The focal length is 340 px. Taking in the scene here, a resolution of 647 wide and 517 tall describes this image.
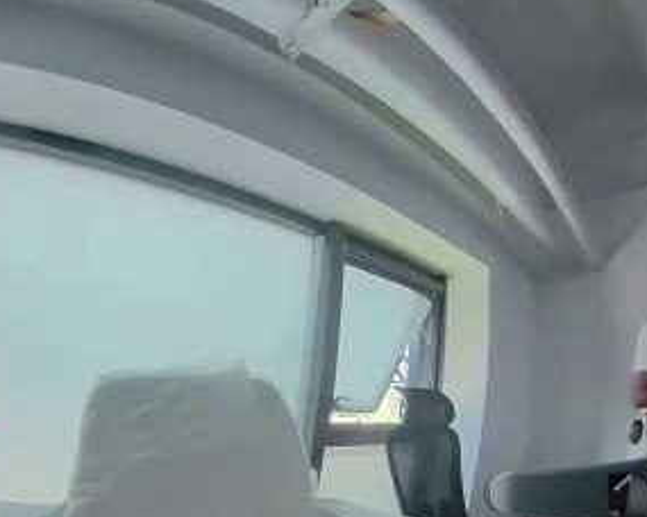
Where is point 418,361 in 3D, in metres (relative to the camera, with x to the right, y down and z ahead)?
(0.587, 0.587, 2.078)

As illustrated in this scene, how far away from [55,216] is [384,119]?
116.3 cm

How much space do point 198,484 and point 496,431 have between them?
2203mm

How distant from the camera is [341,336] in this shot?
1763mm

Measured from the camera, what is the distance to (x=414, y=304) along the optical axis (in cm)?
220.8

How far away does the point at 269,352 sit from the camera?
130.9 centimetres

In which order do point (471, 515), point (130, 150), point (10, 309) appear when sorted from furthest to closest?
point (471, 515) > point (130, 150) > point (10, 309)

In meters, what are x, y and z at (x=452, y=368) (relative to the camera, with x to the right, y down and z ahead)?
(0.737, 0.569, 1.914)

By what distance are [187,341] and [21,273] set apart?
59.0 centimetres

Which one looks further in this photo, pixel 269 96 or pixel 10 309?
pixel 269 96

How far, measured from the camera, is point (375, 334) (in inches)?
76.79

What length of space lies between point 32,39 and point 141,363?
0.995 m

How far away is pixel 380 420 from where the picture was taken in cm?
196.5

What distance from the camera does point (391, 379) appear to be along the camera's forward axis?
6.681ft

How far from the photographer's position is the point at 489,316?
1.895 meters

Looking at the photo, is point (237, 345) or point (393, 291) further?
point (393, 291)

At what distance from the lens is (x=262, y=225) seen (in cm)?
142.8

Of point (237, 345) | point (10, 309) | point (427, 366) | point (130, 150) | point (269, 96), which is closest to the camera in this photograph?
point (10, 309)

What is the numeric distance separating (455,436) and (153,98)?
1591mm

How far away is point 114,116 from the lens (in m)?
0.844

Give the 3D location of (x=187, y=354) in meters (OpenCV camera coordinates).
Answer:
(-0.448, 0.321, 1.065)

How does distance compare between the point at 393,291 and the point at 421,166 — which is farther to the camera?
the point at 393,291

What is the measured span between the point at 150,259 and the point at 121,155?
0.367 meters
